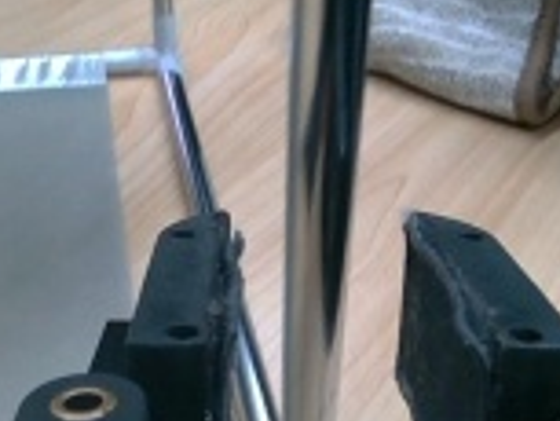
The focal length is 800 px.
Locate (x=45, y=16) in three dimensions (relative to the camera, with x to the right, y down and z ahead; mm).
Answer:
(-127, -105, 427)

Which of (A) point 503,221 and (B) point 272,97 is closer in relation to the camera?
(A) point 503,221

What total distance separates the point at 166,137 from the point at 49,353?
0.419 ft

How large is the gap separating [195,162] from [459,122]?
124 mm

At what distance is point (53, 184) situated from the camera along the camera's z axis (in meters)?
0.292

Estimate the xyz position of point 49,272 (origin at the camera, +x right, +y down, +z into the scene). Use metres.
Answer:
(-0.074, 0.020, 0.252)

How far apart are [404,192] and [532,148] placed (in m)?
0.070

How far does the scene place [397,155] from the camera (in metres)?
0.327

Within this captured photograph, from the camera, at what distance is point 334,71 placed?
0.085 m

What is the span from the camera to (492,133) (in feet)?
1.139

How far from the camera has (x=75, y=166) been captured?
304mm

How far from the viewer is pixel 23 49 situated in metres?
0.391

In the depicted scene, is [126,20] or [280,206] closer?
[280,206]

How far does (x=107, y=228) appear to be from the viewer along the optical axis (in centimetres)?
27.2

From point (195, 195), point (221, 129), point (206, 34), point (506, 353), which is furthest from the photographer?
point (206, 34)

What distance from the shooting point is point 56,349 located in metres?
0.224

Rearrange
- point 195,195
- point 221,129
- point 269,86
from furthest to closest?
point 269,86 > point 221,129 > point 195,195

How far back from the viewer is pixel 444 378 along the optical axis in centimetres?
8.7

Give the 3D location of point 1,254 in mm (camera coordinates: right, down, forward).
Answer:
(-92, 15, 257)

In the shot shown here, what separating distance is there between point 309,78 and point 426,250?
0.027 meters

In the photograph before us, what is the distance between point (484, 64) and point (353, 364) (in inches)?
6.99

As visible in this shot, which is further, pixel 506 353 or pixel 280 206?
pixel 280 206
